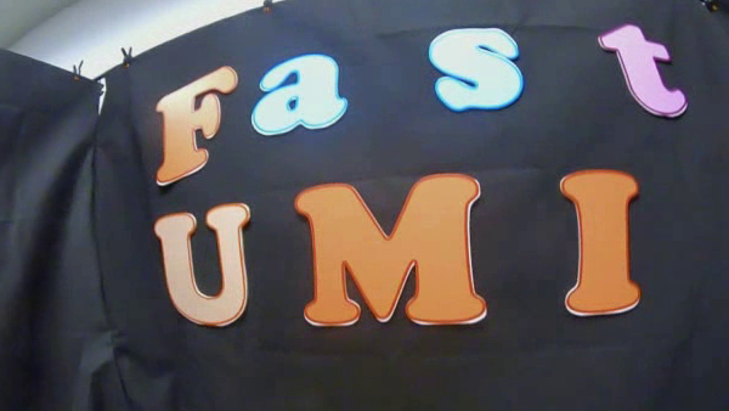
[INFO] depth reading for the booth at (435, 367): 0.705 m
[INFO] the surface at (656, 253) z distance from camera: 0.620 m
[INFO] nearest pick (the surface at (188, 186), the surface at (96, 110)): the surface at (188, 186)
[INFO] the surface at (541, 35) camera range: 0.768 m
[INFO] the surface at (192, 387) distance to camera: 0.890 m
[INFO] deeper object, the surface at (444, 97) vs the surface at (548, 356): the surface at (444, 97)
